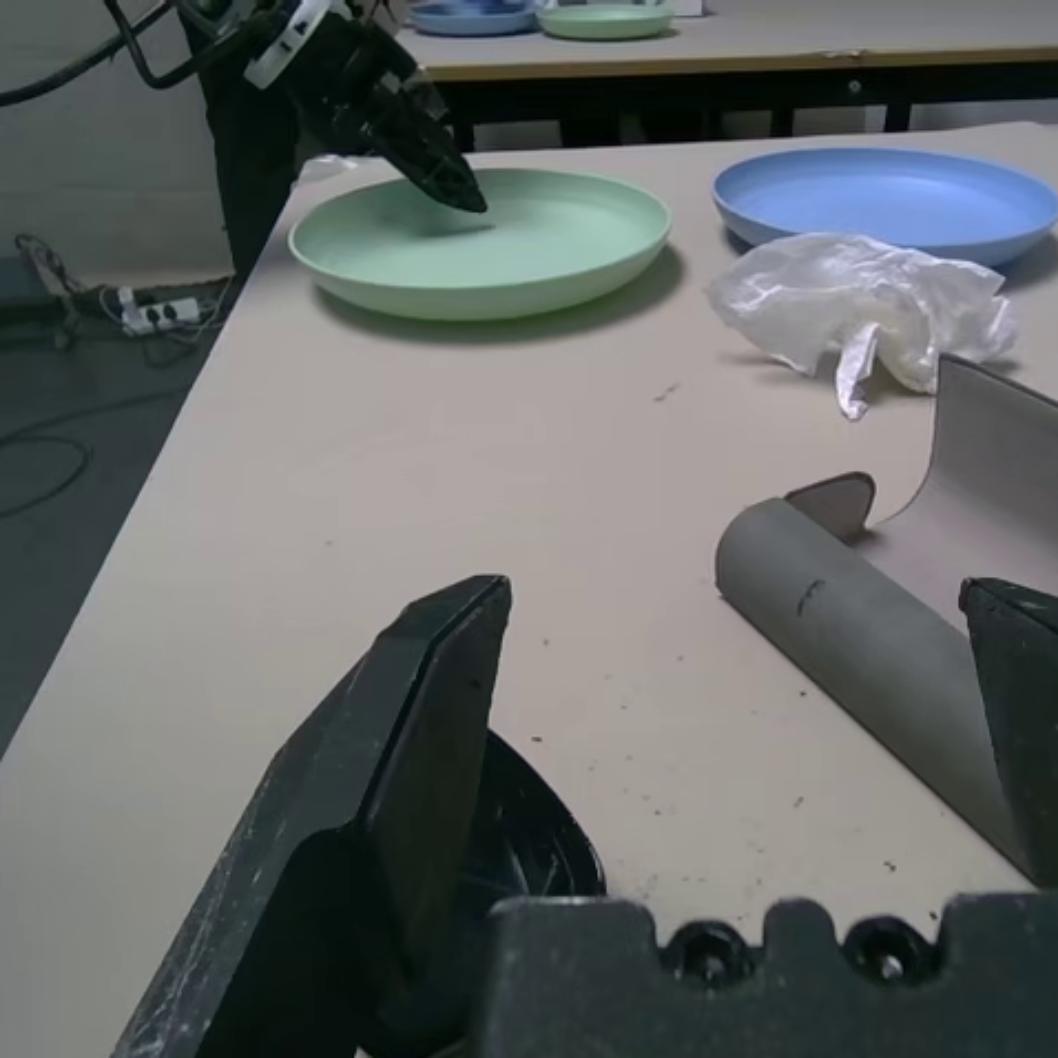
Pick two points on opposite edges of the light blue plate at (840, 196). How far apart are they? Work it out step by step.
Physical size ~ 18.3 cm
Opposite edges: (716, 185), (1055, 217)
Size in pixels = sqrt((1055 - 716)**2 + (217 - 185)**2) = 341 px
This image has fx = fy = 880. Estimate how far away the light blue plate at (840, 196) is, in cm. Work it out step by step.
Distance = focal length * physical size / size in pixels = 880 * 18.3 / 341 = 47.2 cm
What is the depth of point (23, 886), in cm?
16.7
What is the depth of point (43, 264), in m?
2.150
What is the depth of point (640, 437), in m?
0.309
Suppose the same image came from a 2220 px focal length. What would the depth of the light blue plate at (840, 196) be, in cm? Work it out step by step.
Distance = focal length * physical size / size in pixels = 2220 * 18.3 / 341 = 119.1 cm
